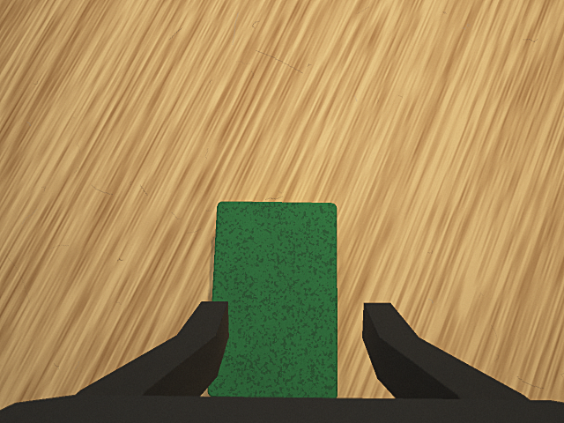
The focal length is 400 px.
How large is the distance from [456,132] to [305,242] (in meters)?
0.13

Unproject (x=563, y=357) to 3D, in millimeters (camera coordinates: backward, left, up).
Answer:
(-243, -171, -89)

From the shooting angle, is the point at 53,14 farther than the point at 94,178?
Yes

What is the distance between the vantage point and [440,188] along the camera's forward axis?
264 mm

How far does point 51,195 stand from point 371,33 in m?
0.25

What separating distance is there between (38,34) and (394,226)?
0.29 meters

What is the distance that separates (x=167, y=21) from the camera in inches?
11.49

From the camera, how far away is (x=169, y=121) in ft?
0.91

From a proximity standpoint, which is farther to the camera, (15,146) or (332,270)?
(15,146)

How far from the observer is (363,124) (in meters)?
0.27

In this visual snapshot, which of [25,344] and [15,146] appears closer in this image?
[25,344]

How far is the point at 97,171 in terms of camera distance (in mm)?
273

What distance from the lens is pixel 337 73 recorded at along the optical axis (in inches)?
11.04

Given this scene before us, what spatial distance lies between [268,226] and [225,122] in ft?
0.29

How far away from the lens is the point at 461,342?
246 millimetres

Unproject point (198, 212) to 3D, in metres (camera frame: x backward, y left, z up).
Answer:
(-0.266, 0.055, -0.001)

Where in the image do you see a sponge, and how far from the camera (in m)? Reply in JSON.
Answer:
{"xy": [278, 299], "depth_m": 0.222}

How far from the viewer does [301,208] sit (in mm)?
231
